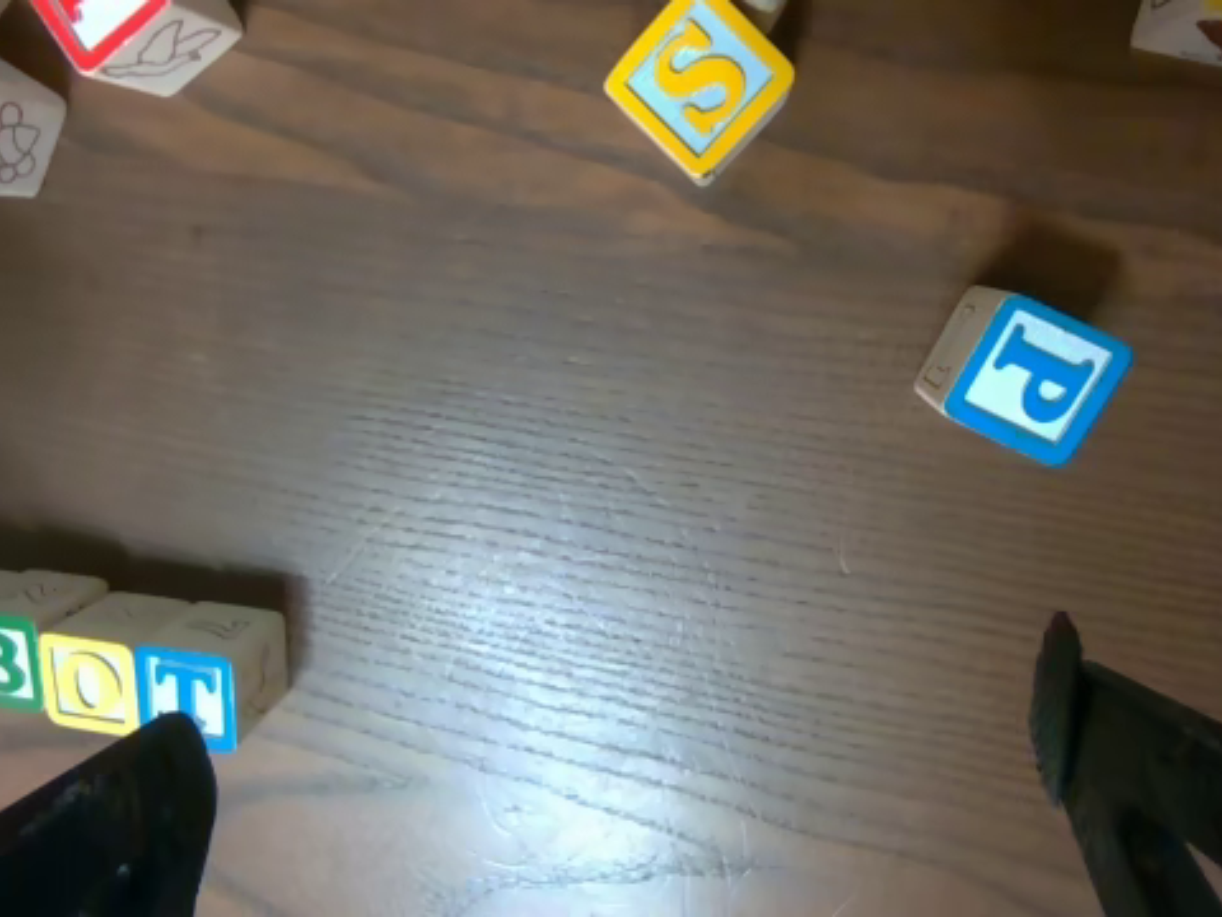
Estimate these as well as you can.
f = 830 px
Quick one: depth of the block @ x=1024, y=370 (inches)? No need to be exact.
7 in
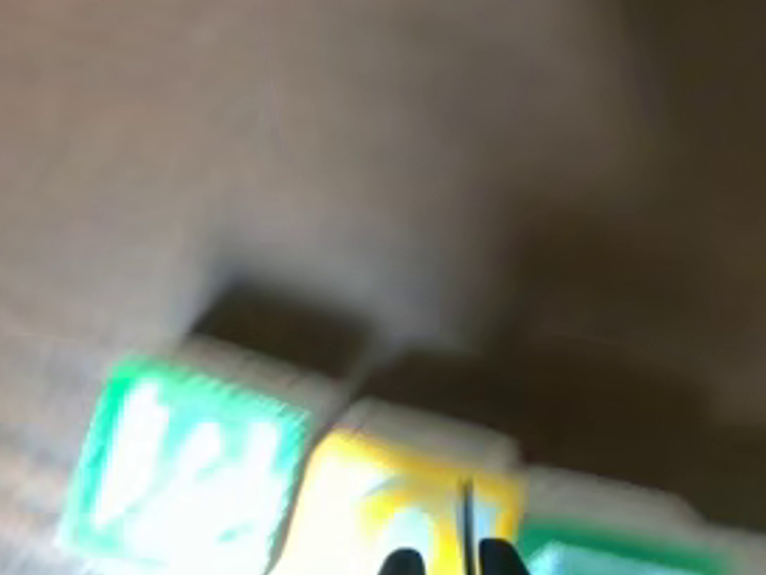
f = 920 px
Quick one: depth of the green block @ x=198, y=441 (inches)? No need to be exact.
5 in
